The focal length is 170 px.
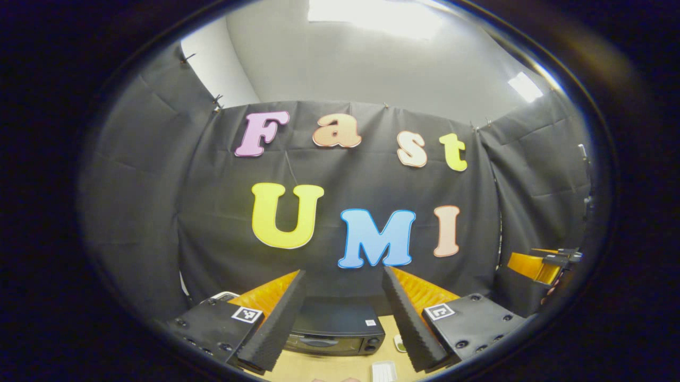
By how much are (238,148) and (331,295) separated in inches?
39.52

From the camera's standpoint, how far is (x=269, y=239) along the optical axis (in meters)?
0.696

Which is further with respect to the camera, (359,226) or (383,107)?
(383,107)

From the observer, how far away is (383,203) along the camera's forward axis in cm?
77.3

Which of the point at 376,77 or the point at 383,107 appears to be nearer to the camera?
the point at 383,107

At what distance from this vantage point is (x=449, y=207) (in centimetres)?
77.2

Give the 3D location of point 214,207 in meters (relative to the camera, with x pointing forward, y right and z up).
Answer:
(0.702, -0.652, -0.070)

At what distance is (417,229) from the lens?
0.756m

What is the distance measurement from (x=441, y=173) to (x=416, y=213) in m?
0.309

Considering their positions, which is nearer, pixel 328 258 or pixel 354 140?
pixel 328 258

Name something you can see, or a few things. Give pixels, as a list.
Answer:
- closed electric oven [333, 335]

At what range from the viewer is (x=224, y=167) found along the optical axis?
76.0 centimetres

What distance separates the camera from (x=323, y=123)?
84.8 centimetres

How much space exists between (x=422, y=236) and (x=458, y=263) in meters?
0.332

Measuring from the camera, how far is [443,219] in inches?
29.86

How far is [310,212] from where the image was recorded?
2.433ft

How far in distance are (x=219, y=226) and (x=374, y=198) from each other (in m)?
0.789

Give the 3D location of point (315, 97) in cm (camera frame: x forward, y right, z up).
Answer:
(216.9, -38.9, 168.6)
